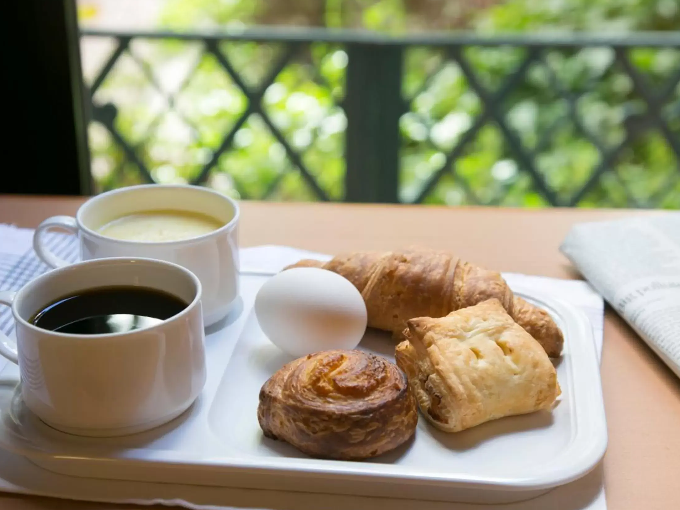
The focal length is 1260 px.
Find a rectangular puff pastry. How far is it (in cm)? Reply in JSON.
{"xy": [475, 367], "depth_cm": 61.5}
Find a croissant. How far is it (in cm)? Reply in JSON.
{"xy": [433, 289], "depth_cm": 69.0}
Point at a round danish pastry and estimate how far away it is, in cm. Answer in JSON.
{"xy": [339, 405], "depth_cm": 58.3}
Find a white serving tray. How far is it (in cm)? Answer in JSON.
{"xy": [283, 466], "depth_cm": 57.1}
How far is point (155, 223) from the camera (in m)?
0.723
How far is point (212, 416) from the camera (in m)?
0.616
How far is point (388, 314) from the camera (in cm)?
69.2
